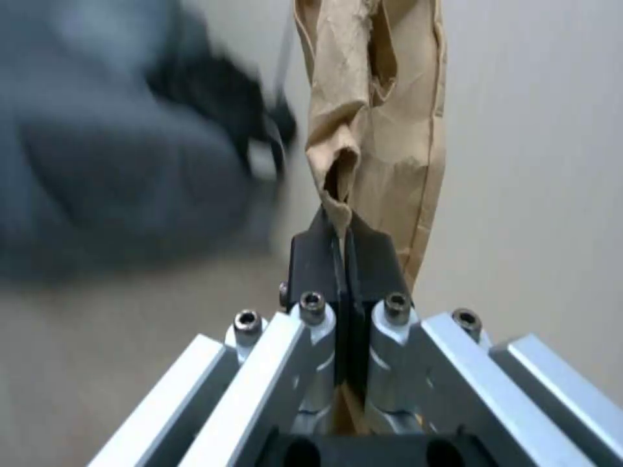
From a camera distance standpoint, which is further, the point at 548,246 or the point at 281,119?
the point at 281,119

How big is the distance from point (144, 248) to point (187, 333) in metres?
0.235

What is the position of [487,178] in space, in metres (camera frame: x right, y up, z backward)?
(0.397, 0.096, -0.721)

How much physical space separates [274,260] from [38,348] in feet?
2.002

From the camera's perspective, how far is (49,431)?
41.2 centimetres

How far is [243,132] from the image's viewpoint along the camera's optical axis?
0.859 metres

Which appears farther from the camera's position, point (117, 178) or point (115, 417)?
point (117, 178)

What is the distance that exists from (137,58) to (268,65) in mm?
449

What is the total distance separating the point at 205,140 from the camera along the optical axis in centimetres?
76.3

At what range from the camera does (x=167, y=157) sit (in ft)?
2.275

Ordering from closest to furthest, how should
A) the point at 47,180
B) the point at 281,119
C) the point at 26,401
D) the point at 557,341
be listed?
the point at 26,401 < the point at 47,180 < the point at 557,341 < the point at 281,119

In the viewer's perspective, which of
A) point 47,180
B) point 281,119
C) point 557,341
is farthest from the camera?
point 281,119

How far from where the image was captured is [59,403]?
0.444 m

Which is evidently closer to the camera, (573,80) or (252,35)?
(573,80)

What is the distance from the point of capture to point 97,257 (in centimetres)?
69.3

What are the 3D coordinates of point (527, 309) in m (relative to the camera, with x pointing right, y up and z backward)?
(0.467, -0.121, -0.688)

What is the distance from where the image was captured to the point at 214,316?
70.7 centimetres

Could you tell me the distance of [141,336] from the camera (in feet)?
1.942

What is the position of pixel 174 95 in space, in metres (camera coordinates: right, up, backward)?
(-0.395, 0.298, -0.907)

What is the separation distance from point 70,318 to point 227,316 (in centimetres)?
29.0

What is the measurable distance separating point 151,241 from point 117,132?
227mm

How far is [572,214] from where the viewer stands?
2.083 feet

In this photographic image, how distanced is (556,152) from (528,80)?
128mm
